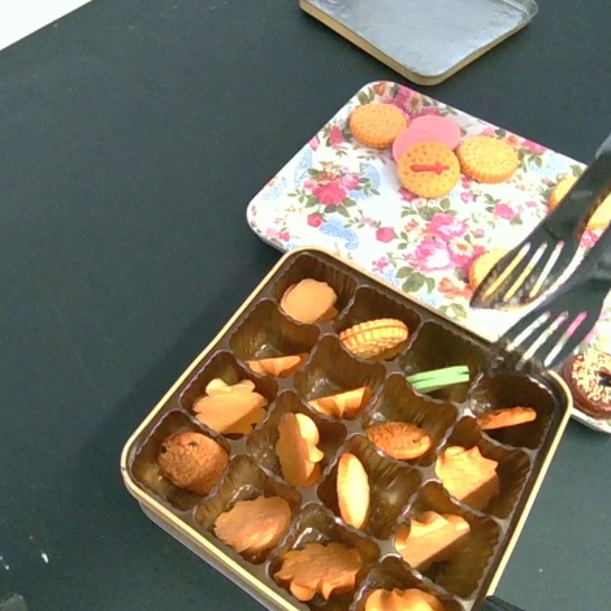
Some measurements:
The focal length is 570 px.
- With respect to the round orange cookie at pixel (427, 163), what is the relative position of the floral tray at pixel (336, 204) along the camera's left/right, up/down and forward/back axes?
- Left: 7.2 centimetres, down: 3.3 centimetres, back: 0.3 centimetres
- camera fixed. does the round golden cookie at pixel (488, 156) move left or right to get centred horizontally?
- Left
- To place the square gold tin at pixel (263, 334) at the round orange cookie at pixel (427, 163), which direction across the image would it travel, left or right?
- Right
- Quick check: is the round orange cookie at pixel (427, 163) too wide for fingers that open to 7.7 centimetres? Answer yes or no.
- No
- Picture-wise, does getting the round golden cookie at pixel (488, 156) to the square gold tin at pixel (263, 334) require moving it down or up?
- Down
